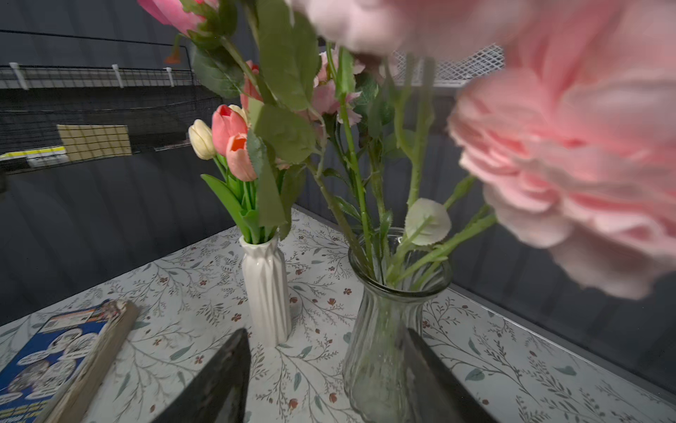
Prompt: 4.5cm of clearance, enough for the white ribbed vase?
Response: No.

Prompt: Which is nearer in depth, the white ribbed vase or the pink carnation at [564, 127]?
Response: Comparing how far the white ribbed vase and the pink carnation at [564, 127] are from the camera, the nearer is the pink carnation.

